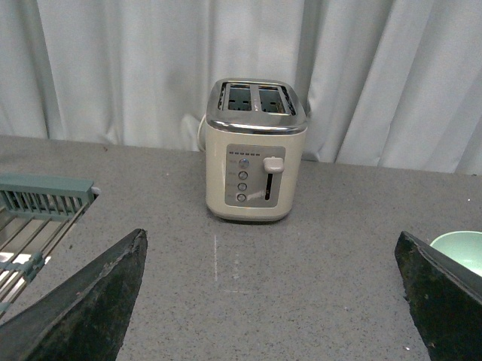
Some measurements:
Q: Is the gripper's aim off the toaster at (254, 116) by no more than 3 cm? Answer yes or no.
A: no
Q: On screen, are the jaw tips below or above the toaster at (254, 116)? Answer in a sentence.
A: In the image, the jaw tips are below the toaster at (254, 116).
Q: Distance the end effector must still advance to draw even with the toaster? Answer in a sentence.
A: Counting only the direction the gripper points, the toaster is ahead of the jaw tips by 34.5 cm.
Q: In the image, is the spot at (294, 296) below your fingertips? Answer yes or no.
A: Yes.
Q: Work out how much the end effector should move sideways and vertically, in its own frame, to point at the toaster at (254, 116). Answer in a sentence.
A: In the gripper's own frame, pointing the fingers straight at the toaster at (254, 116) calls for a shift of 1.1 cm right and 6.3 cm down.
